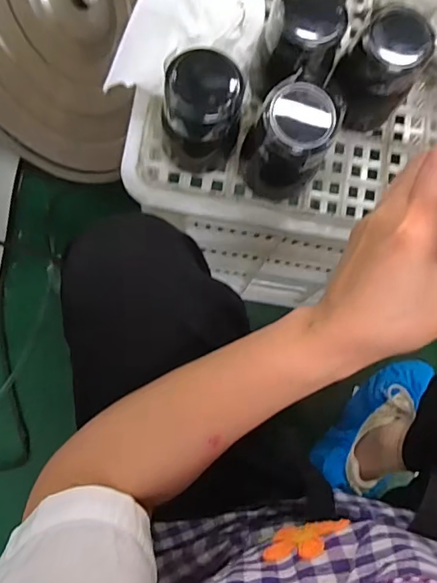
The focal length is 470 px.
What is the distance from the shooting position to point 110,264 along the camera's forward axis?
1.167ft

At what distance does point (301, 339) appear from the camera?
0.274m

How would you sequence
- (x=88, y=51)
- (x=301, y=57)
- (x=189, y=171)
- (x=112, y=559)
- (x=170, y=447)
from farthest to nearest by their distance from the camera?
1. (x=88, y=51)
2. (x=189, y=171)
3. (x=301, y=57)
4. (x=170, y=447)
5. (x=112, y=559)

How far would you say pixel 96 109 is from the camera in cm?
68.9

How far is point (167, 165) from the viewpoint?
439mm

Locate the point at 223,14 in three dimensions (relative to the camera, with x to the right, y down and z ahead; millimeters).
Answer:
(5, -265, 464)

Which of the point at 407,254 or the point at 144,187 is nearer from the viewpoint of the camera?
the point at 407,254

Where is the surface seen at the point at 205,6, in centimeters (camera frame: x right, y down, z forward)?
(-1.2, -26.9, 45.8)

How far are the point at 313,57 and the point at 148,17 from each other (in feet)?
0.550

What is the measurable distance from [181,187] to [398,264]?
9.62 inches

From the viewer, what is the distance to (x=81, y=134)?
0.681 m

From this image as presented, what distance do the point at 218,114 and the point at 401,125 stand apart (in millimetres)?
202

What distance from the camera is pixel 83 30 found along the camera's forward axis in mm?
646

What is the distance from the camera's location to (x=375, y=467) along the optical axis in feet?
2.087

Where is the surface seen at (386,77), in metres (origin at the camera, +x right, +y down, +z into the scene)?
(0.134, -0.170, 0.381)

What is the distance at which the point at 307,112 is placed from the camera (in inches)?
13.91

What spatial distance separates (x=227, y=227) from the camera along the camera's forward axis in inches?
20.05

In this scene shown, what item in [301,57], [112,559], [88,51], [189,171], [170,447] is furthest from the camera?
[88,51]

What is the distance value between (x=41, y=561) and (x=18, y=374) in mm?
545

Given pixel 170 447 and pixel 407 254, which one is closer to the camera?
pixel 407 254

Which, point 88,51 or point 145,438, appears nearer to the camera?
point 145,438

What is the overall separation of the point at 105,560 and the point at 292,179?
310 mm

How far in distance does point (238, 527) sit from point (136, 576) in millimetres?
153
